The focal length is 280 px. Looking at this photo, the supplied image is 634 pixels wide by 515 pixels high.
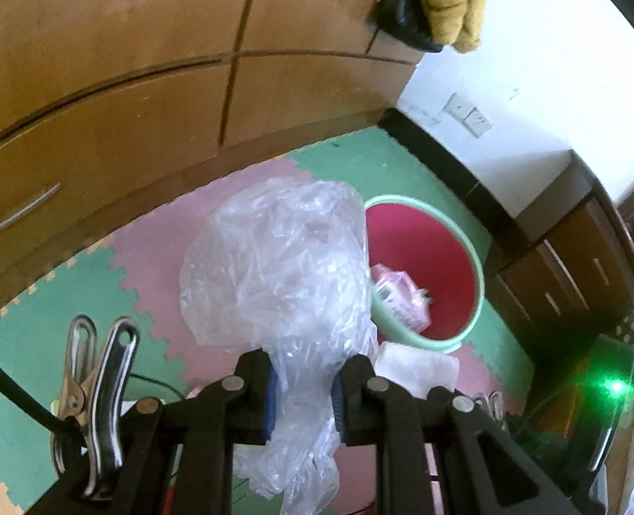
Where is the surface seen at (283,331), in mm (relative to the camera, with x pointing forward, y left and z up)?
(101, 12, -28)

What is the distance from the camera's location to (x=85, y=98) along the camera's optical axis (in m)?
0.222

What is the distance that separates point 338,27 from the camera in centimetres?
43.7

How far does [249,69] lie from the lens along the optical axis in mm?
400

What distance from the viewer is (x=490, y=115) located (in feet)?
2.532

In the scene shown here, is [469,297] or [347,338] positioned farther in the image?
[469,297]

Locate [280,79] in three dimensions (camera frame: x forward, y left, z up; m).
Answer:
(0.476, 0.067, 0.355)

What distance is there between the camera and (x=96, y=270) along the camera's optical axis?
1.410 ft

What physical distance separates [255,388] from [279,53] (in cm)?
53.3

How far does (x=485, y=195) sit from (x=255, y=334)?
1116 millimetres

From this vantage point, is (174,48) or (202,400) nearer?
(202,400)

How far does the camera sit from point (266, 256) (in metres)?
0.111

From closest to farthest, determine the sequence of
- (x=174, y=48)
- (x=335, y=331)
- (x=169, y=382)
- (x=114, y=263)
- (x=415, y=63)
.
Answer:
(x=335, y=331), (x=174, y=48), (x=169, y=382), (x=114, y=263), (x=415, y=63)

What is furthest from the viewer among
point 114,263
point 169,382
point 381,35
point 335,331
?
point 381,35

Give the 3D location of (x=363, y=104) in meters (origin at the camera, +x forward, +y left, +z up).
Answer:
(0.809, -0.157, 0.497)

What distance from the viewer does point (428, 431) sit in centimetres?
6.6

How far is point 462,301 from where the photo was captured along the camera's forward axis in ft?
1.345

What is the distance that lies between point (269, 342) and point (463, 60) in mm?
1109

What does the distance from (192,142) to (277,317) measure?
18.25 inches

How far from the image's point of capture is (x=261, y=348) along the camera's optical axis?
3.91 inches

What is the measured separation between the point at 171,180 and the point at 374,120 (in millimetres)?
863

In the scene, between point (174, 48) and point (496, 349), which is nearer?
point (174, 48)
